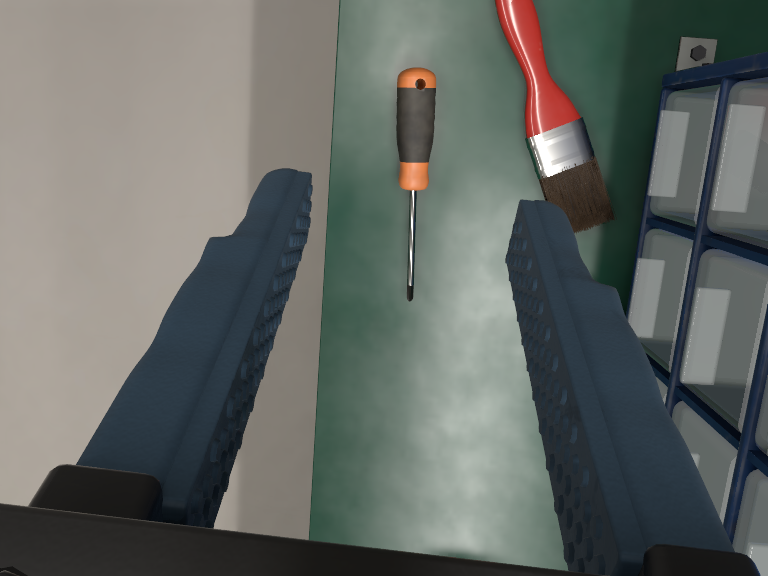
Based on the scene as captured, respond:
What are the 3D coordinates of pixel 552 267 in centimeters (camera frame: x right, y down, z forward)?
(3.3, -0.4, 13.5)

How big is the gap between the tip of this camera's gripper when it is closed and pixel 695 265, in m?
0.244

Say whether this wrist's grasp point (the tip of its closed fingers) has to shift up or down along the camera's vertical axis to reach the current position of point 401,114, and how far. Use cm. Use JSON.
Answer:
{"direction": "up", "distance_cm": 8.4}

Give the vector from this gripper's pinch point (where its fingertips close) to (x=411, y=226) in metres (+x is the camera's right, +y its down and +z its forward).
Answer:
(0.010, -0.021, 0.260)

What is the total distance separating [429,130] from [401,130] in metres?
0.017

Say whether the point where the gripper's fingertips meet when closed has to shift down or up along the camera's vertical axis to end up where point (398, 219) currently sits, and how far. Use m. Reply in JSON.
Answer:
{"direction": "up", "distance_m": 0.026}

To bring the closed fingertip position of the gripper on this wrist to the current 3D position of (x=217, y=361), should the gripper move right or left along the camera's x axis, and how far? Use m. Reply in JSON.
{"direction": "left", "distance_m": 0.031}

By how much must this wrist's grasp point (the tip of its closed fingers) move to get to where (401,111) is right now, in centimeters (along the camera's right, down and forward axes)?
(0.4, -8.6, 23.5)

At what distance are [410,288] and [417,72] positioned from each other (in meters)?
0.131

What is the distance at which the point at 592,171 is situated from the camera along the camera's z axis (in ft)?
1.368

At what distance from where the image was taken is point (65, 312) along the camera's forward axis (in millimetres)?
1238

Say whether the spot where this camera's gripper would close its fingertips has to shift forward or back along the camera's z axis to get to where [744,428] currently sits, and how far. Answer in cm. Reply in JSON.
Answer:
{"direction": "forward", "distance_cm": 12.8}

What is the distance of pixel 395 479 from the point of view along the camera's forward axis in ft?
1.556

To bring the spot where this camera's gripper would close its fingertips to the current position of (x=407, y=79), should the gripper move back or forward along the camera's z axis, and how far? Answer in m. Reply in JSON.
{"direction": "forward", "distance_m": 0.228}

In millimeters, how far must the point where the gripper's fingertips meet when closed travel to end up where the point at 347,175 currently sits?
269

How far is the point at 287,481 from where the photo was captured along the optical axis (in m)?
1.306

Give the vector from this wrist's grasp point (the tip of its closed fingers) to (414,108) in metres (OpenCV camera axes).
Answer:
(0.011, -0.087, 0.232)

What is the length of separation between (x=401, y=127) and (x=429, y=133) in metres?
0.017

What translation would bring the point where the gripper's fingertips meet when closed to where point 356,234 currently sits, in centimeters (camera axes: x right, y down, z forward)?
(-2.4, -1.7, 27.0)

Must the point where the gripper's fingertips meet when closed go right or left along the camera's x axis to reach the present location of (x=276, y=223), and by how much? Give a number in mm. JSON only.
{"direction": "left", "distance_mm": 28}
